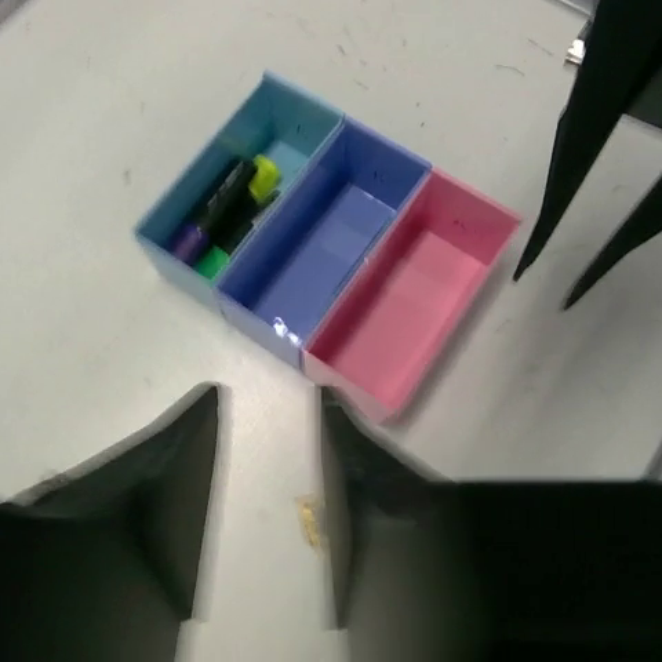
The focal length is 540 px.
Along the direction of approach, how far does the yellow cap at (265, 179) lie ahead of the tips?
0.305 metres
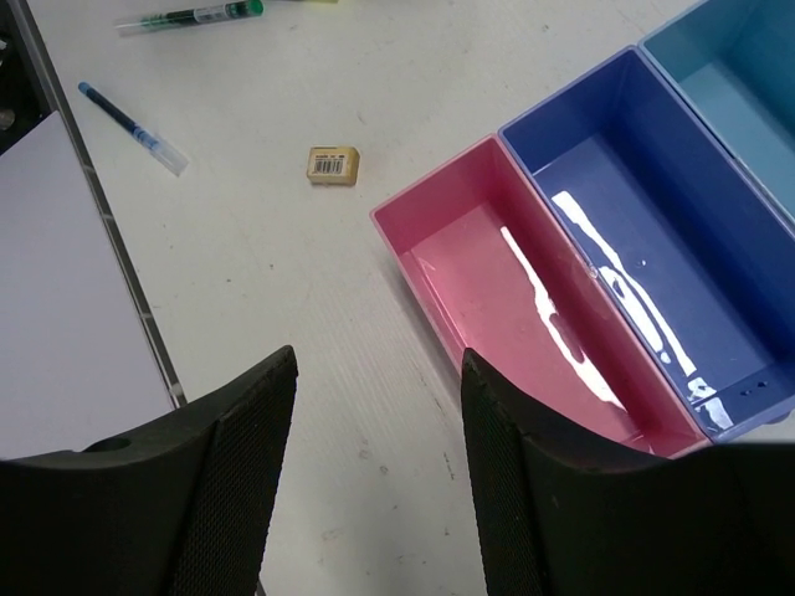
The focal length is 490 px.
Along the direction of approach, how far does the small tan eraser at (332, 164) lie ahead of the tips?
0.197 metres
